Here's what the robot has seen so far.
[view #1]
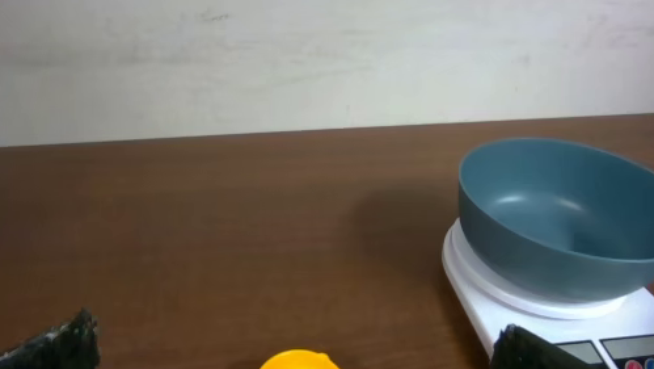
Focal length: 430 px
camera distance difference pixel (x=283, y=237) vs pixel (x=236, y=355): 4.8in.
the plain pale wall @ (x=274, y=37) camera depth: 23.0in.
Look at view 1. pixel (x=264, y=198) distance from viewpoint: 19.9in.
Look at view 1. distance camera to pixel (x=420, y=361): 12.8in.
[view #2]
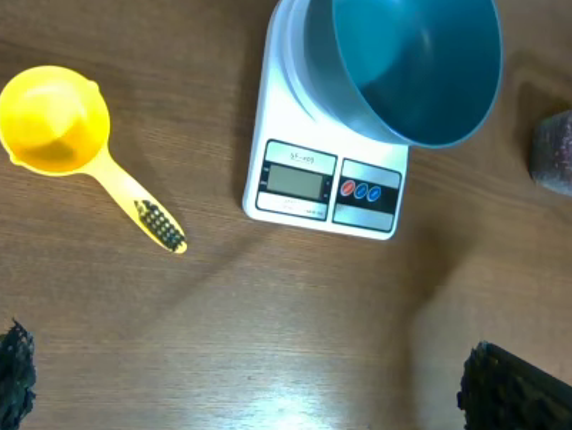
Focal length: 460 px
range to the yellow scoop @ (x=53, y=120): 11.4in.
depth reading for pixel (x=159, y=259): 13.1in.
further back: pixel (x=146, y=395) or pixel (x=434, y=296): Pixel (x=434, y=296).
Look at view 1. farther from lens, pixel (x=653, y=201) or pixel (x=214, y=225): Pixel (x=214, y=225).
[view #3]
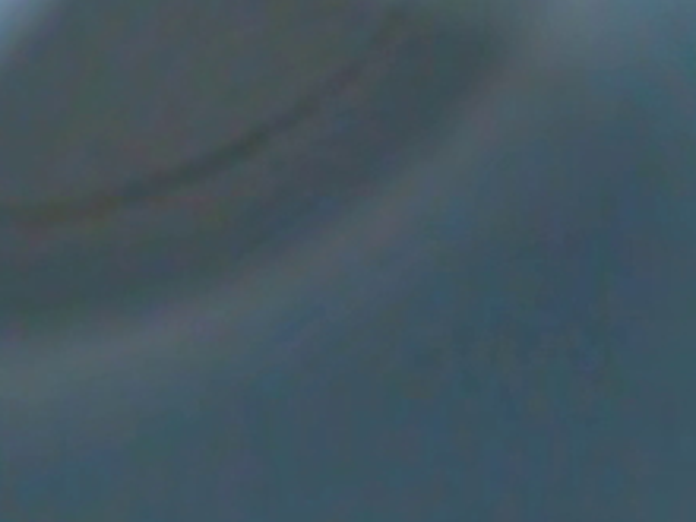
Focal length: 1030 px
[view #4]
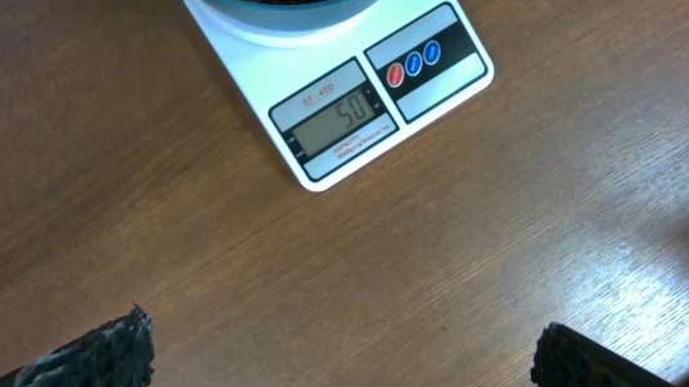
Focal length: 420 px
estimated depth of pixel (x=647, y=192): 11.5in.
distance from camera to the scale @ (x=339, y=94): 10.6in.
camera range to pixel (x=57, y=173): 11.0in.
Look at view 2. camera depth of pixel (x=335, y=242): 16.3in.
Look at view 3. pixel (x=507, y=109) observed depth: 3.6in.
